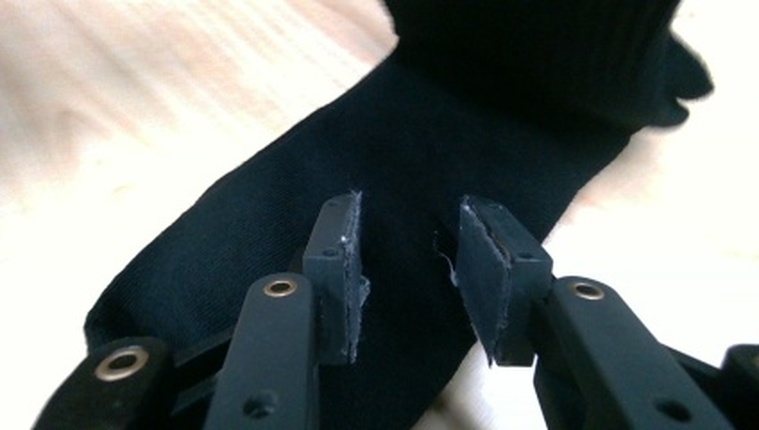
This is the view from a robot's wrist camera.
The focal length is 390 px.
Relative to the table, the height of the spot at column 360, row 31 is 0.0 in.
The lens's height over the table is 4.2 in.
